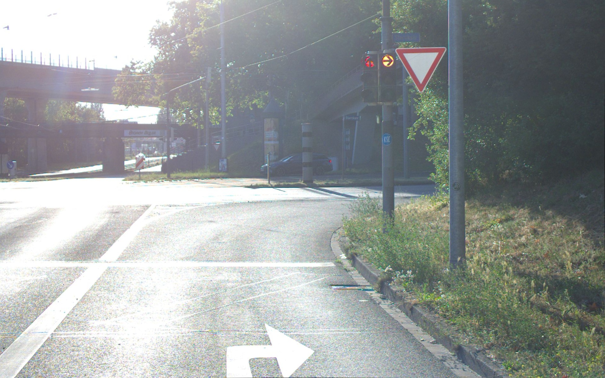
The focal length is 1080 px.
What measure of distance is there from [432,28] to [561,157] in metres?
4.93

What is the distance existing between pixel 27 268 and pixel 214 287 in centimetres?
319

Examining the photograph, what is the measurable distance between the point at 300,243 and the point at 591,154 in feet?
16.5

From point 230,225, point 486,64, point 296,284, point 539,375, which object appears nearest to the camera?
point 539,375

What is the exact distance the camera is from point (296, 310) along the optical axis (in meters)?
10.8

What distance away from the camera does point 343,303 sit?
11.2m

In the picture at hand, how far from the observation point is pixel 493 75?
65.7ft

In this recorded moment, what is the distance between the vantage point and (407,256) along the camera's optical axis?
1233cm

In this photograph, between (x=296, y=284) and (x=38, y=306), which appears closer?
(x=38, y=306)

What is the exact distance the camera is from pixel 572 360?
6618 mm

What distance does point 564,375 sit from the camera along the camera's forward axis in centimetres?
694

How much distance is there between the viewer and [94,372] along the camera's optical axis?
25.2ft

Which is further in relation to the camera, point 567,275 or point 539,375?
point 567,275

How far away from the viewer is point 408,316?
10.5 meters

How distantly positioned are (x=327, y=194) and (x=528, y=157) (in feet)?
60.3

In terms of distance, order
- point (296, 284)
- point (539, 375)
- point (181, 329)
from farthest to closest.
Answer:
point (296, 284) → point (181, 329) → point (539, 375)

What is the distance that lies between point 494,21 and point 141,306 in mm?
11212

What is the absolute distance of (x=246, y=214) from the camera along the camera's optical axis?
86.0ft

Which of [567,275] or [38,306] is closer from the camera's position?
[38,306]

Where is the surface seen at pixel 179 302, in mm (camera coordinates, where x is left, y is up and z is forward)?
(1260, -1209, 11223)

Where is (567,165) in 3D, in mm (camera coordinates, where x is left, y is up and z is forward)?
(-4445, 325, 17996)

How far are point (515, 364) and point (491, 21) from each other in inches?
523

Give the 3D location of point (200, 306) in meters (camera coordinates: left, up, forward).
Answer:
(1.01, -1.21, 10.90)
